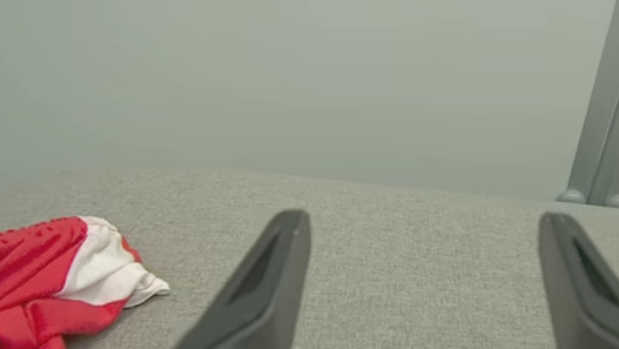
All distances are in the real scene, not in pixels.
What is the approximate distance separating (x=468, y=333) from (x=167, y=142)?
1.937 ft

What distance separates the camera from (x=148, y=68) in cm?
75.4

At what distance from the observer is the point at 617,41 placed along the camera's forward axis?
2.070 ft

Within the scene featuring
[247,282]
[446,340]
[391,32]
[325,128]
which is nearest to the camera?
[247,282]

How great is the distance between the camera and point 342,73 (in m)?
0.709

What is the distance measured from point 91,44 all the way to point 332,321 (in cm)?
58.7

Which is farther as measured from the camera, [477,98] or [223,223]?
[477,98]

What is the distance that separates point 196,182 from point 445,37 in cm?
36.9

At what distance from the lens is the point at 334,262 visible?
33.8 cm

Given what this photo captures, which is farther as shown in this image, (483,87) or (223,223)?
(483,87)

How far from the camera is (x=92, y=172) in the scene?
1.536 ft

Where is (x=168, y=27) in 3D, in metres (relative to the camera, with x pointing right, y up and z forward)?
(-0.165, 0.175, 0.726)

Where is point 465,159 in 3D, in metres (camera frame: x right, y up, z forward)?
(0.203, 0.020, 0.727)

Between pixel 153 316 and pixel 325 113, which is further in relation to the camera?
pixel 325 113

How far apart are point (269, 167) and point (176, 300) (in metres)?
0.476

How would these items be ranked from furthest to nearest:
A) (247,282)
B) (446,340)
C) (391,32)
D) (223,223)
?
(391,32), (223,223), (446,340), (247,282)

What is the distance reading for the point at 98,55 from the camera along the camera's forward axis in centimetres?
76.0

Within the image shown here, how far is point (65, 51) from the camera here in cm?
76.5

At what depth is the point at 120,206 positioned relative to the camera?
40.8 cm

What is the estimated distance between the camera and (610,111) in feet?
2.189

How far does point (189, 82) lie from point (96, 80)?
0.393ft

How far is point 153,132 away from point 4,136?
0.210 m

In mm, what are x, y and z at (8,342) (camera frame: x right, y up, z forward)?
(-121, -69, 249)
